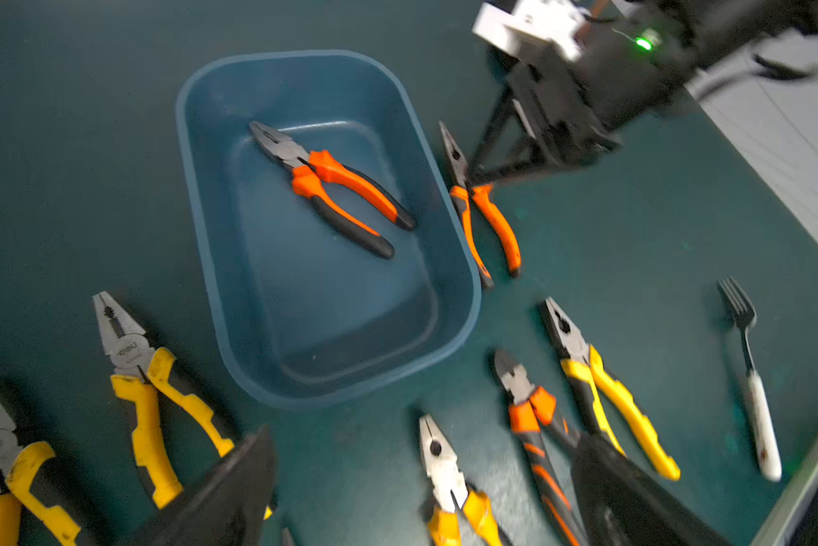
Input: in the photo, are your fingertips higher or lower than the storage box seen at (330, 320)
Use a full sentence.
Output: The fingertips are lower in the photo.
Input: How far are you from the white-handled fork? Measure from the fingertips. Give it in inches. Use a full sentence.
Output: The straight-line distance between the gripper tips and the white-handled fork is 15.2 inches.
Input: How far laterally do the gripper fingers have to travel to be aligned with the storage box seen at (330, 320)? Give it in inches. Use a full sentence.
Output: Laterally, the storage box lies away from the gripper tips by 3.0 inches to the left.
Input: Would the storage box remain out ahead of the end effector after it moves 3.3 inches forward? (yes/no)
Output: yes
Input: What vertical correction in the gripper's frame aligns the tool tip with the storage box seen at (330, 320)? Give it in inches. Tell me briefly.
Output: The gripper should go 2.2 inches down.
